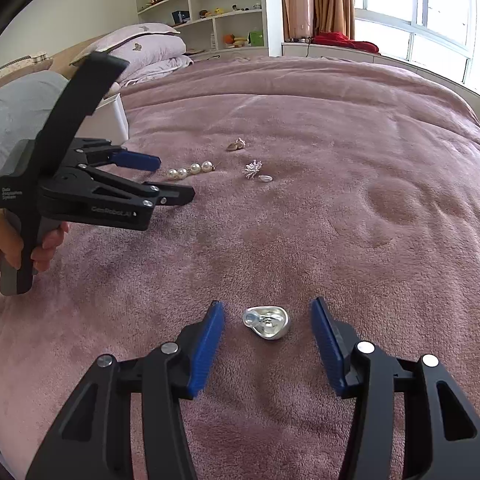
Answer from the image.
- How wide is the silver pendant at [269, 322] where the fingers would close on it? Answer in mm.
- 25 mm
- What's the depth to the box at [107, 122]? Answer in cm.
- 29.8 cm
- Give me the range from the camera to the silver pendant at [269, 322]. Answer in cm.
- 11.7 cm
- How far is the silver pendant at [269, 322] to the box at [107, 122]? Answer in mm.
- 448 mm
